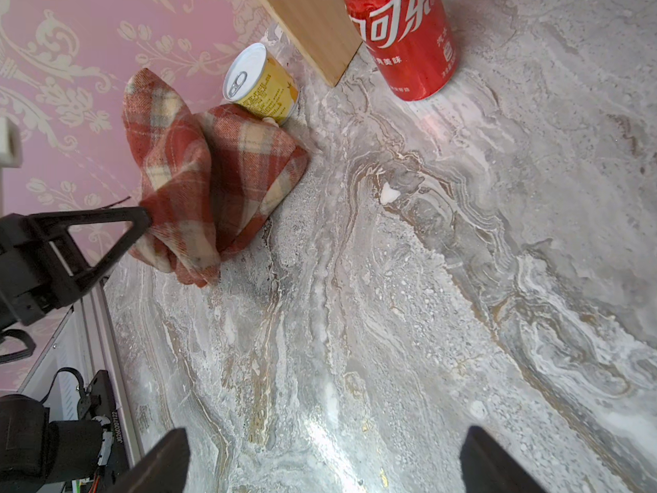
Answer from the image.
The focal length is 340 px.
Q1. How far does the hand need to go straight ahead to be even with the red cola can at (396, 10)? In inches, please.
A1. 9.2 in

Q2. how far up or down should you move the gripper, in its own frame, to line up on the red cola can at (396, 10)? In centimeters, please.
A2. 12.3 cm up

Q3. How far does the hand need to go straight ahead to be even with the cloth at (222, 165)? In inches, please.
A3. 13.2 in

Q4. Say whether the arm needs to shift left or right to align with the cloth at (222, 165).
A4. left

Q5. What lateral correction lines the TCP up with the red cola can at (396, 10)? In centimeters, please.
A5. 5.3 cm right

